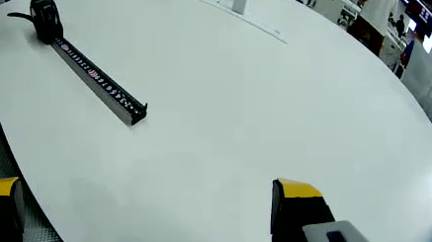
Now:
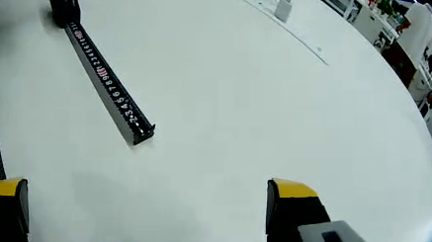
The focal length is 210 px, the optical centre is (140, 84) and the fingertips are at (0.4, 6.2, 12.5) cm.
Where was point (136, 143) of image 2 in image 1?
[134, 122]
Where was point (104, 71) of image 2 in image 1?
[94, 72]
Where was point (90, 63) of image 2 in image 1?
[81, 68]
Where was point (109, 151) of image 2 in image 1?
[108, 136]
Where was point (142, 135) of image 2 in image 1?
[139, 115]
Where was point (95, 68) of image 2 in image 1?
[86, 71]
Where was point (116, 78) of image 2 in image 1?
[106, 76]
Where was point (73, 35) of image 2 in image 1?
[60, 48]
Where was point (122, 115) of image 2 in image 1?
[118, 102]
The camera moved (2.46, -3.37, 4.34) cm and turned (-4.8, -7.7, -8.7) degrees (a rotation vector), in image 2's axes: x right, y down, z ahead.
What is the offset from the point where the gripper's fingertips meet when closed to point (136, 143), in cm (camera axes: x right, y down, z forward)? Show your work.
Match in image 1: (134, 122)
Lens distortion: small
With the camera's turn undone = (134, 122) rotated by (4.8, 7.7, 8.7) degrees = (158, 105)
Shift in y = 105 - 143 = -38 px
Pixels from centre = 105 - 84 = 21 px
Depth = (focal length * move down - pixels from centre * move ahead) / shift = (210 * (-3.37) - 21 * 4.34) / (-38) = (-707.7 - 91.14) / (-38) = -798.84 / (-38) = 21.0 cm
Right of the camera = (x - centre x) * depth / focal length = (136 - 140) * 21.0 / 210 = -0.4 cm
Down from the camera = (y - centre y) * depth / focal length = (143 - 84) * 21.0 / 210 = 5.9 cm
From the fingertips = (right, down, depth) - fingertips = (-0.4, 5.9, 21.0) - (0.4, 6.2, 12.5) = (-0.8, -0.3, 8.5) cm
Between the fingers? no
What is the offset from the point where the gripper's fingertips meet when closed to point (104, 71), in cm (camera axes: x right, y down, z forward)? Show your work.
Match in image 1: (94, 72)
Lens distortion: small
With the camera's turn undone = (94, 72) rotated by (4.8, 7.7, 8.7) degrees = (126, 50)
Shift in x = 126 - 104 = 22 px
Pixels from centre = 126 - 140 = -14 px
Depth = (focal length * move right - pixels from centre * move ahead) / shift = (210 * 2.46 - (-14) * 4.34) / 22 = (516.6 - (-60.76)) / 22 = 577.36 / 22 = 26.2 cm
Right of the camera = (x - centre x) * depth / focal length = (104 - 140) * 26.2 / 210 = -4.5 cm
Down from the camera = (y - centre y) * depth / focal length = (71 - 84) * 26.2 / 210 = -1.6 cm
From the fingertips = (right, down, depth) - fingertips = (-4.5, -1.6, 26.2) - (0.4, 6.2, 12.5) = (-4.9, -7.8, 13.7) cm
Between the fingers? no
